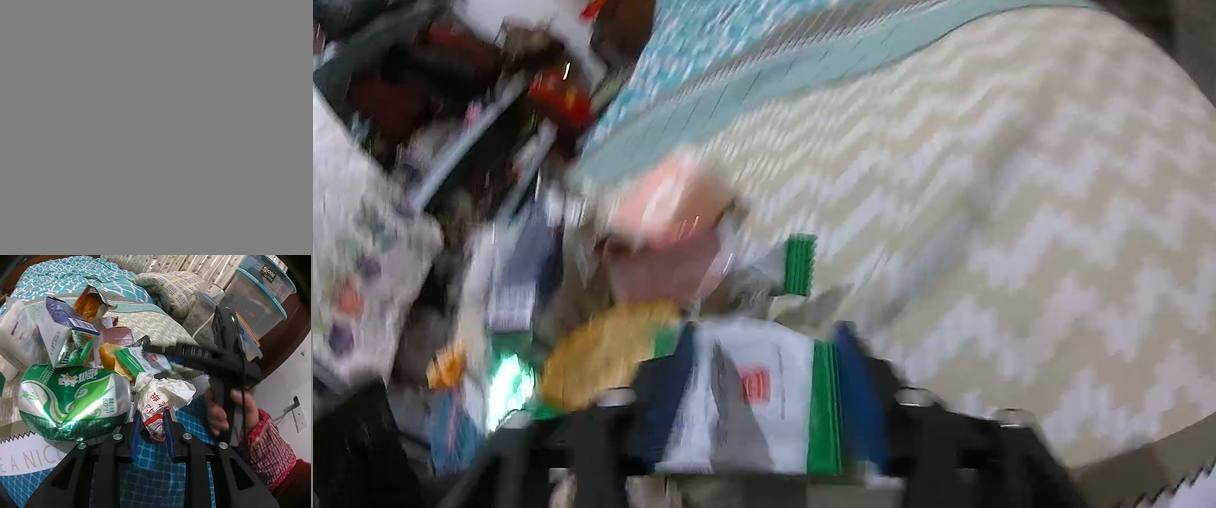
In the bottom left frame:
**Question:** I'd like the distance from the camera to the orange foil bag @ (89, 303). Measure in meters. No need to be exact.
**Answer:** roughly 0.12m

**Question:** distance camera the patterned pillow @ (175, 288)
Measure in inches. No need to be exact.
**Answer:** roughly 18in

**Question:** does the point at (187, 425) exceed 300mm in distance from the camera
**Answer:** no

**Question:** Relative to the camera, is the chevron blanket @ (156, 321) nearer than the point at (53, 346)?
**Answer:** no

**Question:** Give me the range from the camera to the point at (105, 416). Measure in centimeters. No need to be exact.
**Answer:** roughly 8cm

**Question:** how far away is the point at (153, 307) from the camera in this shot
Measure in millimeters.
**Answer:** roughly 415mm

